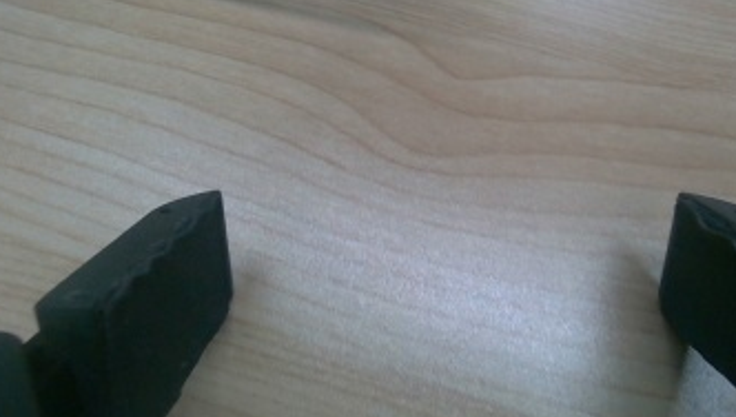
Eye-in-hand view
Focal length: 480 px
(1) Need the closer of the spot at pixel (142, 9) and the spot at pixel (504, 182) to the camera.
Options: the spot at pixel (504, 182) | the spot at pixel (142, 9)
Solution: the spot at pixel (504, 182)
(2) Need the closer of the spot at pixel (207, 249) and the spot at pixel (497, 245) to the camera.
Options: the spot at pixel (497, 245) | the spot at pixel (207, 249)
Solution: the spot at pixel (207, 249)
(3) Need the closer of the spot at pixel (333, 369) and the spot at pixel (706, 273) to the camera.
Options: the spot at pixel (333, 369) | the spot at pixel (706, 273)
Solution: the spot at pixel (706, 273)
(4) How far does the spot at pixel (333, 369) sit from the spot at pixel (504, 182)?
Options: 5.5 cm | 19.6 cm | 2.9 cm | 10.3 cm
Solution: 5.5 cm
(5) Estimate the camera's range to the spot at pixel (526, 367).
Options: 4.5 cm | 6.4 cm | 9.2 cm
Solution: 9.2 cm
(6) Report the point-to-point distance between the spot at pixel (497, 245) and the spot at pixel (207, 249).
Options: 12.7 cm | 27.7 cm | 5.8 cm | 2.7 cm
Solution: 5.8 cm
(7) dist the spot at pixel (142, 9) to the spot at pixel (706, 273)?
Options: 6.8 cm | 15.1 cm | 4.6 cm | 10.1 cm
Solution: 15.1 cm
